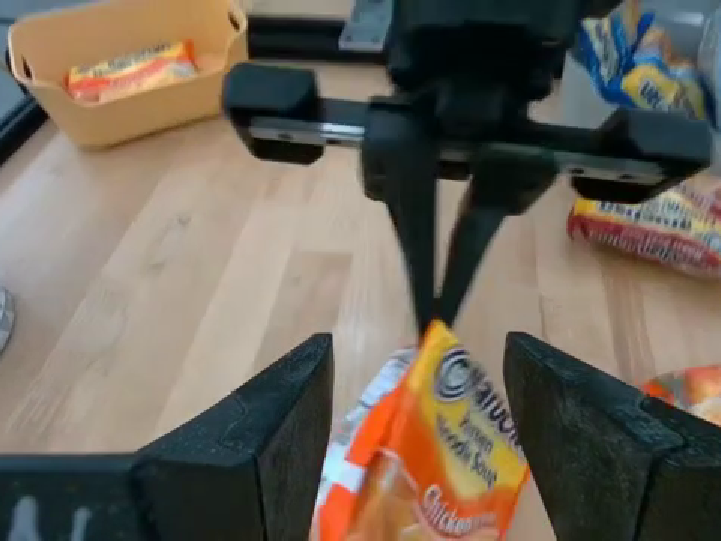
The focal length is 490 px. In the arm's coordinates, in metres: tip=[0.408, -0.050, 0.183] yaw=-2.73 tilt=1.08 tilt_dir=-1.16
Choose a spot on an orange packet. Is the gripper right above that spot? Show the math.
Orange packet: pixel (428, 475)
Spot straight below the gripper: (407, 478)
Gap right in the image ~ 0.009 m
Gap up in the image ~ 0.005 m
Image right, in the arm's axes = (cos(yaw), sin(yaw)) = (cos(-2.73), sin(-2.73)) = (-0.916, -0.400)
Image up, in the arm's axes = (-sin(yaw), cos(yaw)) = (0.400, -0.916)
Move = gap right * image right + gap up * image up = 0.009 * (-0.916, -0.400) + 0.005 * (0.400, -0.916) = (-0.006, -0.008) m
New position = tip + move = (0.408, -0.050) + (-0.006, -0.008) = (0.402, -0.058) m
Distance to move = sqrt((-0.006)**2 + (-0.008)**2) = 0.010 m
Lined up (within 0.02 m)? 0.010 < 0.02, so yes
